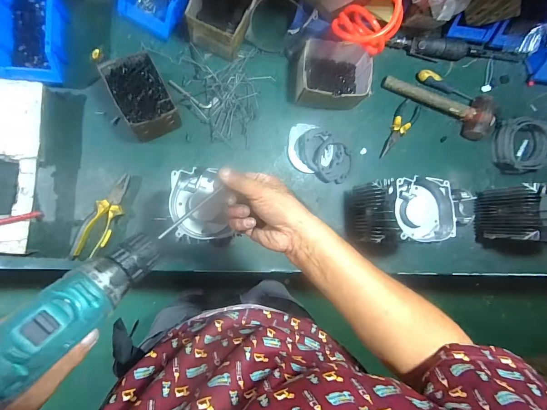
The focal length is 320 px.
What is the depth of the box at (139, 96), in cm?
65.0
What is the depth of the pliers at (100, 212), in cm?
66.8
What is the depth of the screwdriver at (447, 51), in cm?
78.0
